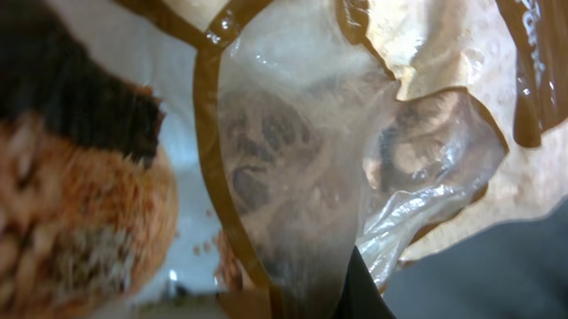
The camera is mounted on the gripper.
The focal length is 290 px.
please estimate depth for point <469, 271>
140 millimetres
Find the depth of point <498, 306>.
140 millimetres
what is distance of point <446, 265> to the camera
139 millimetres
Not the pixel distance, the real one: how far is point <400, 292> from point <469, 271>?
37 millimetres
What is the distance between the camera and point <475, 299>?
139 millimetres
